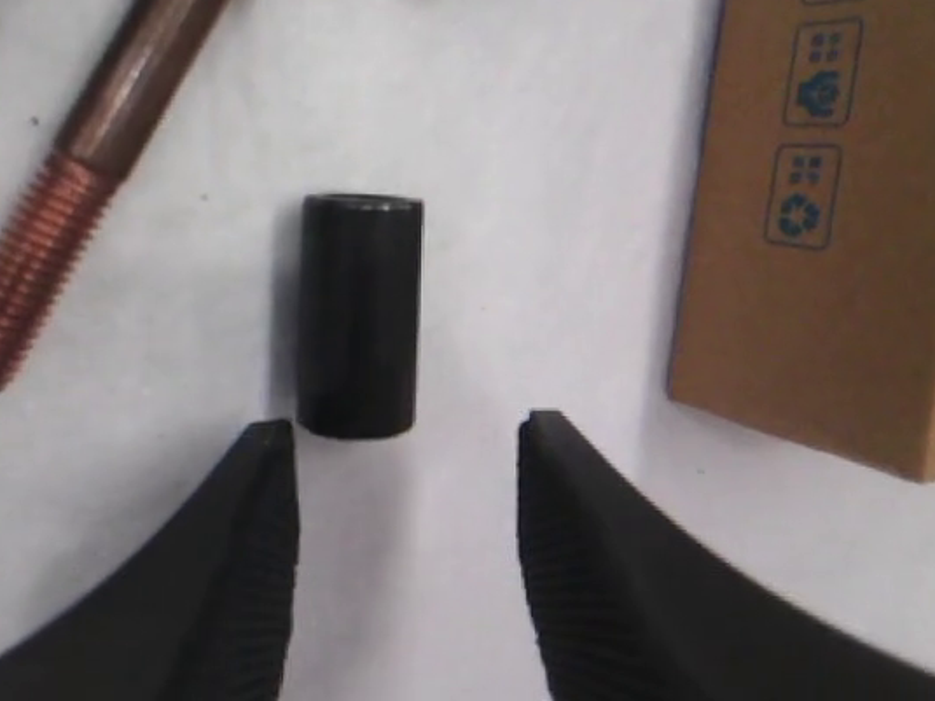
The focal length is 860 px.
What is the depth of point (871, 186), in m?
0.145
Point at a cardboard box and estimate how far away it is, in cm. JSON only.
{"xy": [831, 159], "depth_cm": 15.2}
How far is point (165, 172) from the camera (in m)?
0.118
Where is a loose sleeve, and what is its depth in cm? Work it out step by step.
Position in the image: (360, 312)
Edges: (353, 440), (362, 195)
Span in pixels = √((362 − 353)² + (440 − 195)²) = 245 px
Physical span ≈ 3.5 cm
Depth = focal length × physical span ÷ span in pixels = 860 × 3.5 ÷ 245 = 12.3 cm
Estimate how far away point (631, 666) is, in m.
0.080
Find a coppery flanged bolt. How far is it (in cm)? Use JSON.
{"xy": [121, 126], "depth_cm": 10.3}
